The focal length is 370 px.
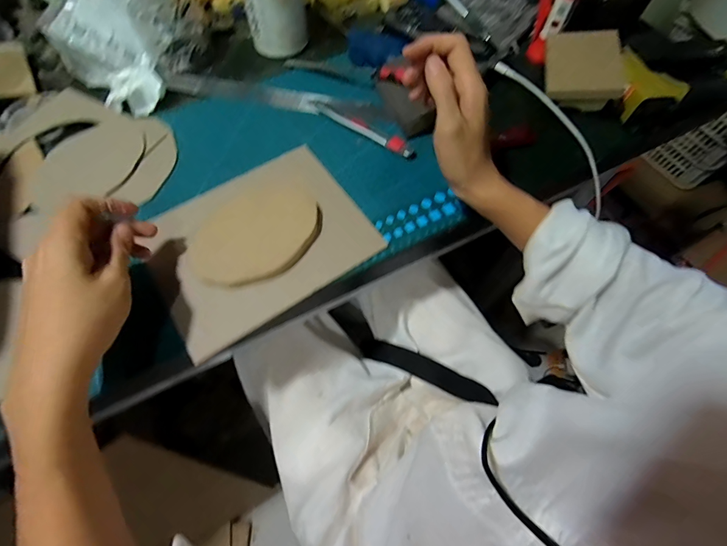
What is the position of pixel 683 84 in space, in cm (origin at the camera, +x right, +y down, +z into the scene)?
(38.2, -22.5, 43.8)

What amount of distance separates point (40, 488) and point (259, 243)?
0.229 meters

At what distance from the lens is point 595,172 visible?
42.1cm

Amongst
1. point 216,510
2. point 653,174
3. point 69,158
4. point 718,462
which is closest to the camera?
point 718,462

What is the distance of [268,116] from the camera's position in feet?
1.445

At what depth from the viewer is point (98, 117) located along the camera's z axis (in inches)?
16.70

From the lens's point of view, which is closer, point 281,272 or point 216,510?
point 281,272

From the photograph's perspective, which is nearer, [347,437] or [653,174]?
[347,437]

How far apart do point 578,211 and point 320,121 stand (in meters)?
0.296

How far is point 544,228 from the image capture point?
12.96 inches

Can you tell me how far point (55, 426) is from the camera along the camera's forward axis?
8.65 inches

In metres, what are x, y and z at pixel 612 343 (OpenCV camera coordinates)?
(0.235, 0.066, 0.347)

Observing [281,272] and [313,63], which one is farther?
[313,63]

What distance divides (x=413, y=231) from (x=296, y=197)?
127 millimetres

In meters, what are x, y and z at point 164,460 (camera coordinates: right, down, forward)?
(-0.436, 0.411, 0.802)

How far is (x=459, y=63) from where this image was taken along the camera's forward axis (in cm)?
30.3

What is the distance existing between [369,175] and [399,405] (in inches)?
11.73

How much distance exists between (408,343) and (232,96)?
385 mm

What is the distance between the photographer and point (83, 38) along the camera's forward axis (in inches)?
17.31

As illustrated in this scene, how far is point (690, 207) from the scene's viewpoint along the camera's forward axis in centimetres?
128.2

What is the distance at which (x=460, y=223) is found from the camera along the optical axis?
15.17 inches

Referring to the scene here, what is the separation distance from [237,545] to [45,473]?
814 mm

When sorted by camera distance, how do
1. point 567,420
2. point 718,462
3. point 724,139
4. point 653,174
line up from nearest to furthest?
point 718,462, point 567,420, point 724,139, point 653,174
